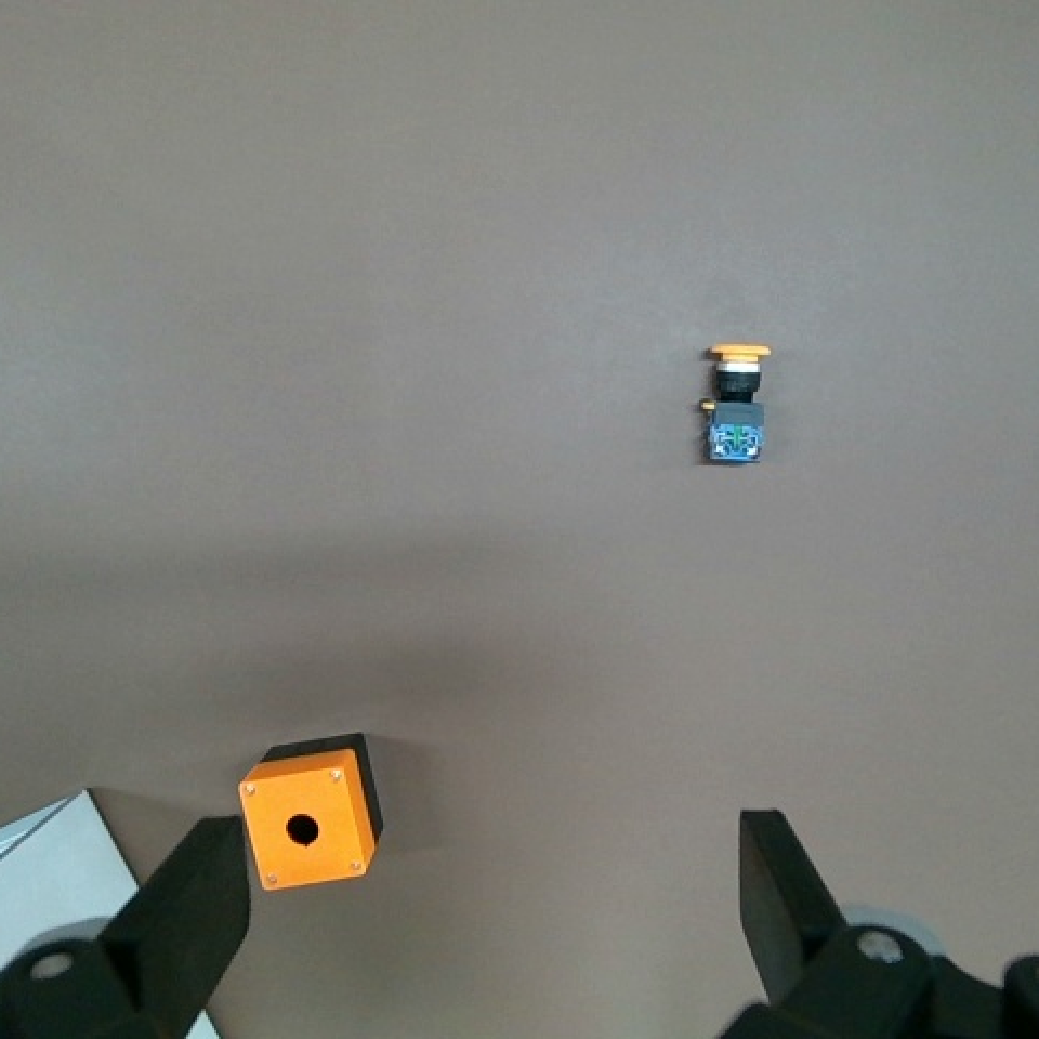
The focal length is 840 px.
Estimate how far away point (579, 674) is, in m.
0.597
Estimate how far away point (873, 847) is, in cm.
61.2
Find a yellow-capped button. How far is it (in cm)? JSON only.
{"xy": [737, 401], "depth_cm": 55.1}
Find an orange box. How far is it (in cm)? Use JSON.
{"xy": [310, 812], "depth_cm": 54.8}
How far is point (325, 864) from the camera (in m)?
0.553
